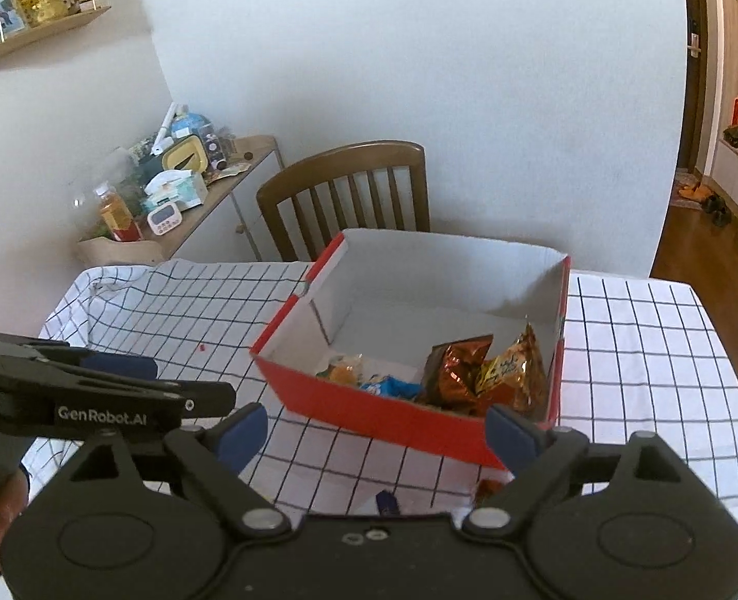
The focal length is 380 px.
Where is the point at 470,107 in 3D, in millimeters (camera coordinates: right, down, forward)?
(278, -539, 951)

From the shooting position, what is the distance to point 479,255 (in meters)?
0.421

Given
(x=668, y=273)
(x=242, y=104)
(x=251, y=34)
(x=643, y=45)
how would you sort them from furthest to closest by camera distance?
(x=668, y=273), (x=242, y=104), (x=251, y=34), (x=643, y=45)

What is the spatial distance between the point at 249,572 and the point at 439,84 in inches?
43.48

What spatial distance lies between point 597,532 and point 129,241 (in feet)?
3.034

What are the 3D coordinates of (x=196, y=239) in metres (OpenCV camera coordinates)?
(-0.396, -0.141, 0.817)

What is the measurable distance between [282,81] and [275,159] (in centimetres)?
25.5

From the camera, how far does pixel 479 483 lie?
11.79 inches

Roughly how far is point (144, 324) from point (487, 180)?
0.993 metres

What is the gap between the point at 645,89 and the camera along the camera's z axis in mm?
737

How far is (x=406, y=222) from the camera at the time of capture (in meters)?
1.103

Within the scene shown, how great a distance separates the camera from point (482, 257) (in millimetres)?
421

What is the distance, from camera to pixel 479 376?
1.165ft

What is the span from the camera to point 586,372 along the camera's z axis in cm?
37.5

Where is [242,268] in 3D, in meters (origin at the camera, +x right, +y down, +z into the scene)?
(-0.227, -0.058, 0.663)

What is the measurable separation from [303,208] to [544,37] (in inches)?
31.86

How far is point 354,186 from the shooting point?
1.014 m

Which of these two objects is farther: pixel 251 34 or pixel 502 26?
pixel 251 34

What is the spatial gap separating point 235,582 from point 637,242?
141.4cm

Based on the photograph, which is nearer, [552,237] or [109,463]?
[109,463]

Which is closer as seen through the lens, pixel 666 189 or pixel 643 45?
pixel 643 45

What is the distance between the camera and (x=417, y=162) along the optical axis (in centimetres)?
95.1

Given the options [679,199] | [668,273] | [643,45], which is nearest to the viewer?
[643,45]
